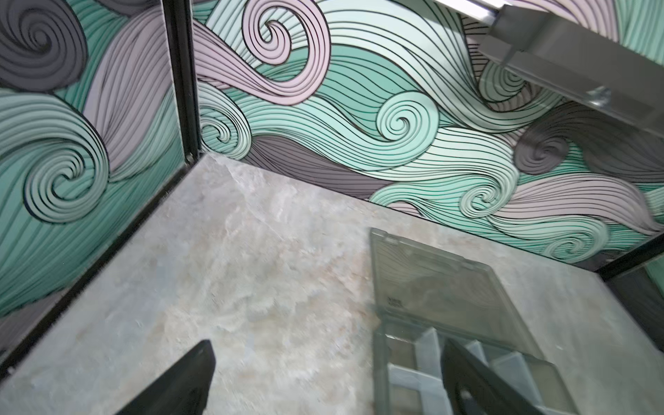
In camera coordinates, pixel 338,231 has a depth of 19.4 in.
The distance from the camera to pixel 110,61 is 12.6 in.
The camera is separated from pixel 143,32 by 14.3 in.
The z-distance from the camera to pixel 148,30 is 14.7 in.
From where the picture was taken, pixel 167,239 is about 14.5 in away.
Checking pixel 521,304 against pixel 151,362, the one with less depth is pixel 151,362.
